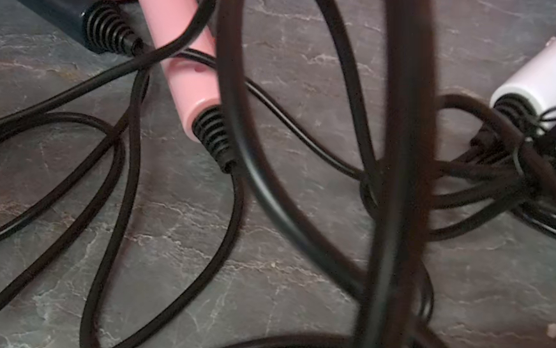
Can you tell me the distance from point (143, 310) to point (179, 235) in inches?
1.52

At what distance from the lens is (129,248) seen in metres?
0.202

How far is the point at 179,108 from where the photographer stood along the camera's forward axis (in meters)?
0.230

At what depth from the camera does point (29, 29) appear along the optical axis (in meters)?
0.312

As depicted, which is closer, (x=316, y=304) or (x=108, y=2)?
(x=316, y=304)

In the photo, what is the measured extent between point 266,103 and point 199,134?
0.164 feet

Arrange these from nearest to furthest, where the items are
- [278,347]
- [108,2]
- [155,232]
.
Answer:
1. [278,347]
2. [155,232]
3. [108,2]

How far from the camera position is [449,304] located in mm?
183

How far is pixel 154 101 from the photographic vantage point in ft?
0.875

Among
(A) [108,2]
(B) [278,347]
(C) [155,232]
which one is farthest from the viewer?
(A) [108,2]

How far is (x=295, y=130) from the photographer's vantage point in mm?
244

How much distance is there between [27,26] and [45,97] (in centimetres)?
7.5

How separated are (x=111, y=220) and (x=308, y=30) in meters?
0.181

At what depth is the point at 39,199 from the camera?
8.67 inches

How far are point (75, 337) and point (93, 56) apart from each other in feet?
0.596

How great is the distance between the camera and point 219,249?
0.645ft

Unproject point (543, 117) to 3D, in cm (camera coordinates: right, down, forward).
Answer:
(13.2, -2.5, 22.1)

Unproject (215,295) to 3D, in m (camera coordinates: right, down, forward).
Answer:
(-0.028, 0.051, 0.186)

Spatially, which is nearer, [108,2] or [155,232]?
[155,232]

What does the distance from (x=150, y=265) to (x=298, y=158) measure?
0.308 ft

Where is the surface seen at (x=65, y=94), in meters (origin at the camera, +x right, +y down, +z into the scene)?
(-0.122, -0.041, 0.257)

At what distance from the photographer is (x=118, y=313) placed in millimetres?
180

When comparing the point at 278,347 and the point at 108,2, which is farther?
the point at 108,2
